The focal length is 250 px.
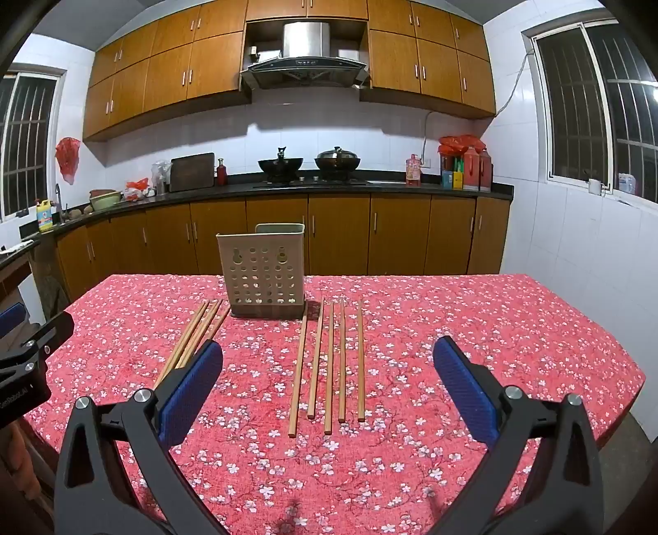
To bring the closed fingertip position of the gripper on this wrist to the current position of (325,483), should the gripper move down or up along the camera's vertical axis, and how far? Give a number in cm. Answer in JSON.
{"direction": "down", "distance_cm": 14.9}

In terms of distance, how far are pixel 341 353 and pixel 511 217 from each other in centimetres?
197.4

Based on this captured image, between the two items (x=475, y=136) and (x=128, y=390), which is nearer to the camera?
(x=128, y=390)

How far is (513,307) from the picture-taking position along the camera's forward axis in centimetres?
42.6

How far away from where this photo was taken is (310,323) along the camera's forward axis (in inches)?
15.76

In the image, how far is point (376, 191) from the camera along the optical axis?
1496mm

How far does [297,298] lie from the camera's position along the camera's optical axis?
1.322 ft

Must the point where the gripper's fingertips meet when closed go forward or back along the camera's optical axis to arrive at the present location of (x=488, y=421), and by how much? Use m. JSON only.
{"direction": "back", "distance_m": 0.072}

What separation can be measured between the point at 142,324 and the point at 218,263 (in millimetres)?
1274

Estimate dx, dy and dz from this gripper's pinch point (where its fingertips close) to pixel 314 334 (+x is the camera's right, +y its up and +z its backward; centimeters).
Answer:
(-2.2, -6.5, -24.2)

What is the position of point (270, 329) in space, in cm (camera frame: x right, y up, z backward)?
(-9.0, -9.7, -38.0)

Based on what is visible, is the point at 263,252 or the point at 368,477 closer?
the point at 368,477

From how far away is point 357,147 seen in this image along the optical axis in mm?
1912

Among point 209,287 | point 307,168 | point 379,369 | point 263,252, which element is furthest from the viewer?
point 307,168

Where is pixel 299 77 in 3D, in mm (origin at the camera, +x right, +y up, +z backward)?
(-212, 1388, -1467)

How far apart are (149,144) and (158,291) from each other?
211.7 centimetres

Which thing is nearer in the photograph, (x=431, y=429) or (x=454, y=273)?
(x=431, y=429)

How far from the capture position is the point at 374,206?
1.526 meters

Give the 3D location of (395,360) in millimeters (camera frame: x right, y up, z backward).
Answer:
(89, -123, -311)

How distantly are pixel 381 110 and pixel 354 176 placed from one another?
0.646m

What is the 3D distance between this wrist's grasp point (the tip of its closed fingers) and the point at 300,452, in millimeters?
151

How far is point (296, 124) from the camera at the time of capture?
180.7cm

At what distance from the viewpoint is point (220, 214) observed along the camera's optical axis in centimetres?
145.4

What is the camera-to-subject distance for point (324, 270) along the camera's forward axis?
1.647 metres

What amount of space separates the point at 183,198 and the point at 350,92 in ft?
5.057

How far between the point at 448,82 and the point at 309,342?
2090mm

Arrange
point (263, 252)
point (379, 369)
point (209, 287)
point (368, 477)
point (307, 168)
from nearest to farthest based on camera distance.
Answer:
point (368, 477), point (379, 369), point (263, 252), point (209, 287), point (307, 168)
